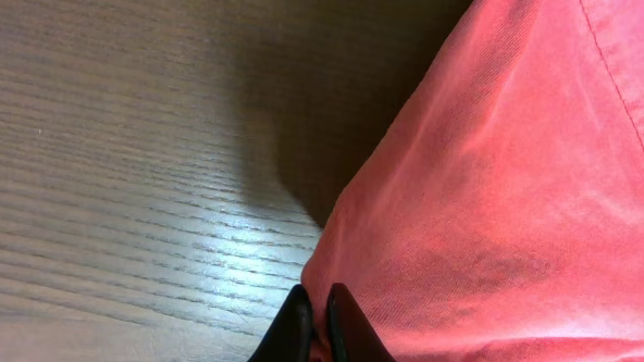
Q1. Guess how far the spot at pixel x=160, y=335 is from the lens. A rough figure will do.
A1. 16 cm

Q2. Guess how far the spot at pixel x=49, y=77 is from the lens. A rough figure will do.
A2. 14 cm

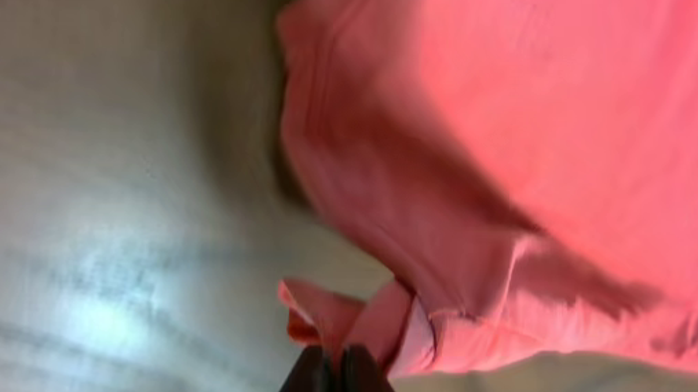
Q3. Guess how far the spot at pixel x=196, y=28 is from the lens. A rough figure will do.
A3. 20 cm

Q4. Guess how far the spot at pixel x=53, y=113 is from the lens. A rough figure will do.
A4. 18 cm

